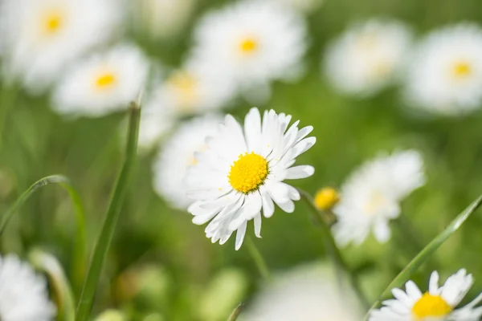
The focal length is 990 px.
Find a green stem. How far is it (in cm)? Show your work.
Pixel: (333, 247)
Edges: (300, 189), (367, 306)
Size in pixels = √((367 - 300)² + (306 - 189)²) = 135 px
Actual size ≈ 2.4 cm
Distance from the camera = focal length · actual size / size in pixels = 990 · 2.4 / 135 = 17.6 cm
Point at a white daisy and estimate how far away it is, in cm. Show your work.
Pixel: (247, 172)
Edges: (200, 224), (296, 121)
Size in pixels = √((296 - 200)² + (224 - 121)²) = 141 px
Actual size ≈ 2.4 cm
Distance from the camera = focal length · actual size / size in pixels = 990 · 2.4 / 141 = 16.9 cm
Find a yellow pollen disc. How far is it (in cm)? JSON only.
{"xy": [248, 172], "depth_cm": 16.9}
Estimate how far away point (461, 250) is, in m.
0.21
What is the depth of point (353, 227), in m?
0.21
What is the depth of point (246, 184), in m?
0.17
